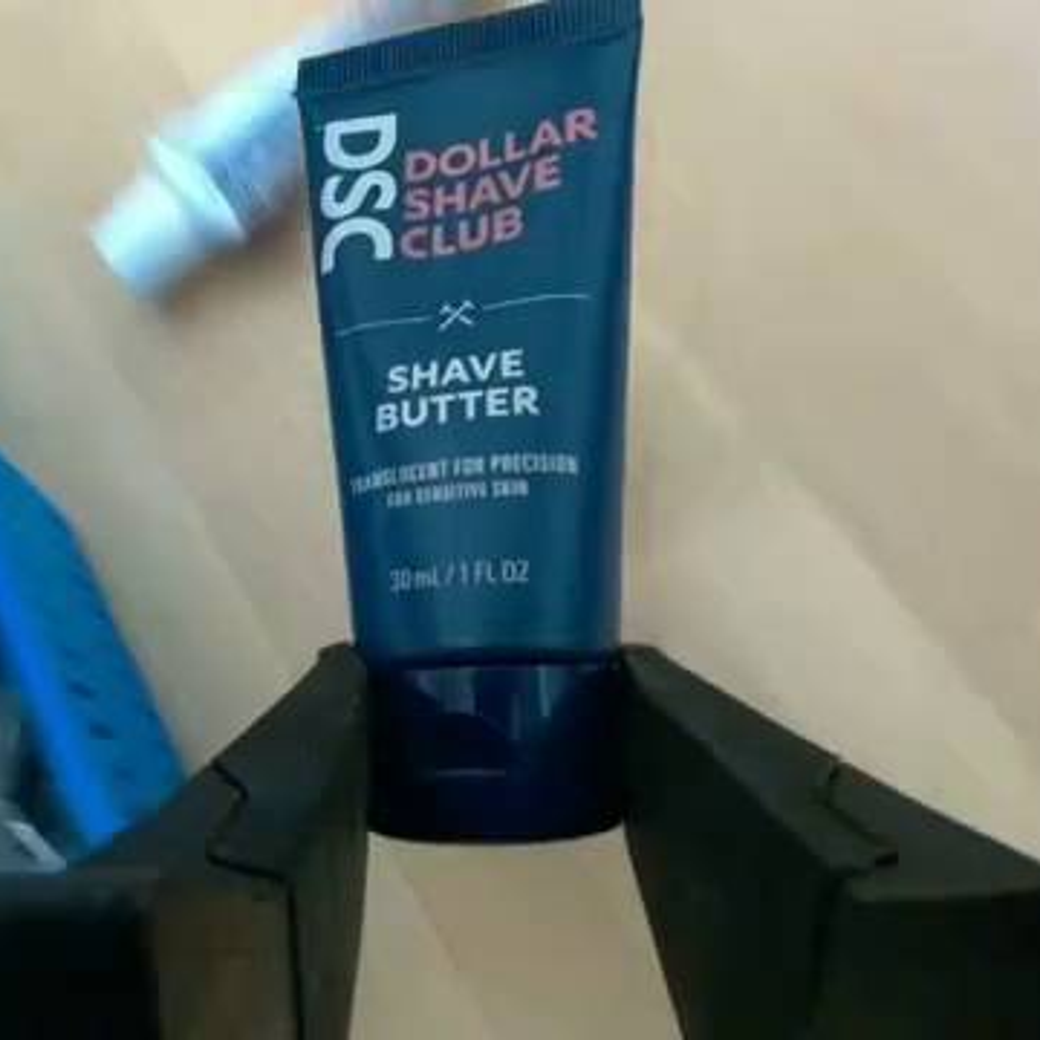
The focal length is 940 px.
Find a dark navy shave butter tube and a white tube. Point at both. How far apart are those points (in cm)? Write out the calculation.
Dark navy shave butter tube: pixel (469, 117), depth ≈ 11.2 cm
White tube: pixel (212, 189), depth ≈ 17.8 cm
Gap in the image plane ≈ 4.6 cm
Depth gap = 17.8 − 11.2 = 6.6 cm
Total distance = √(gap in the image plane² + depth gap²) = √(4.6² + 6.6²) = 8.0 cm
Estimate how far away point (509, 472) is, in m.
0.10
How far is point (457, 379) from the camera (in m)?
0.10
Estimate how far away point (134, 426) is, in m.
0.19
